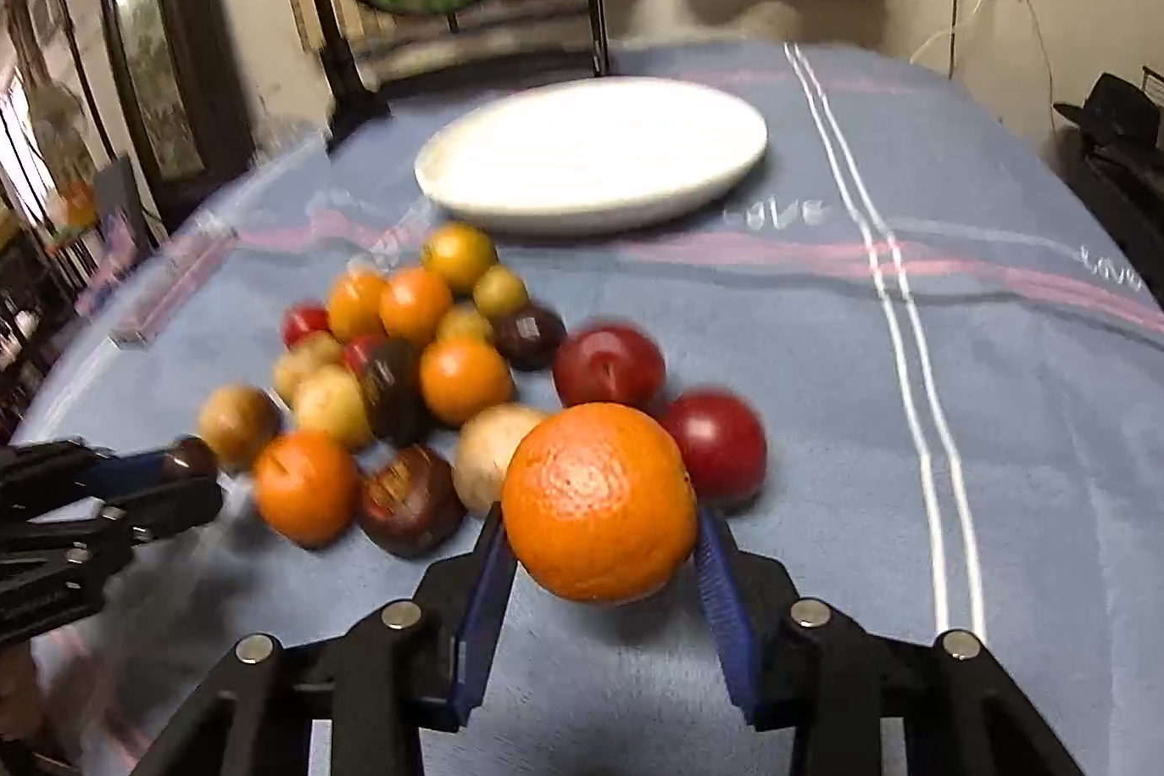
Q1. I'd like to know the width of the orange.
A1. approx. 0.040m

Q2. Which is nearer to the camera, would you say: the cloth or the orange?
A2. the orange

